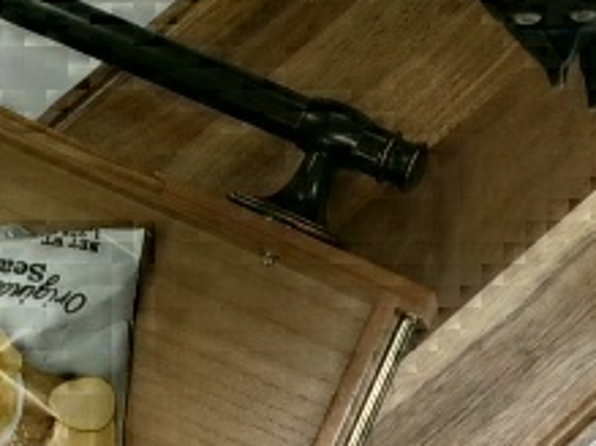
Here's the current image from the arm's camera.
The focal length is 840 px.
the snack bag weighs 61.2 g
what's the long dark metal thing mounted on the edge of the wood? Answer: a bar handle
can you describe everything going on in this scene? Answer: a wooden drawer or panel with a dark metal bar handle takes up most of the view, with other wood surfaces around it. a pale snack bag with dark lettering sits at the lower left, and part of something black pokes in at the top right.
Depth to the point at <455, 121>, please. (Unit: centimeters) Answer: 43.1 centimeters
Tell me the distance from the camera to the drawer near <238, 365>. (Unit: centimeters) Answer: 41.4 centimeters
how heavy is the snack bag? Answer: the snack bag weighs 61.2 g.
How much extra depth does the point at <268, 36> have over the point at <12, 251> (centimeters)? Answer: 6.4 centimeters
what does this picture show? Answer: it's a close-up of wooden furniture with a dark metal handle and a printed snack bag lying at the lower left.
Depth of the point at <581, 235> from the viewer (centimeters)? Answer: 41.0 centimeters
